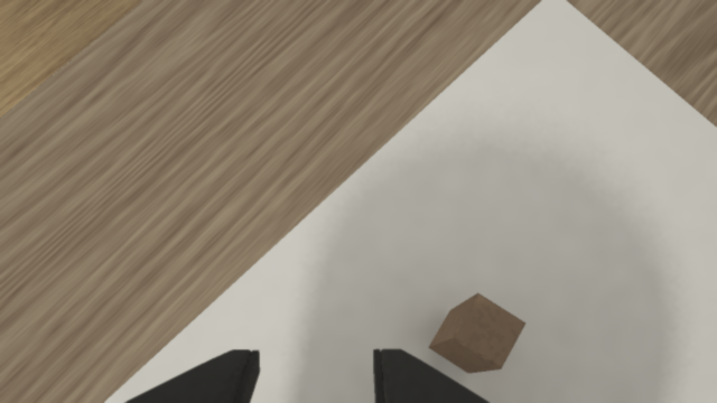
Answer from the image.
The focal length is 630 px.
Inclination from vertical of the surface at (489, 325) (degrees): 90
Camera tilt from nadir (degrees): 17
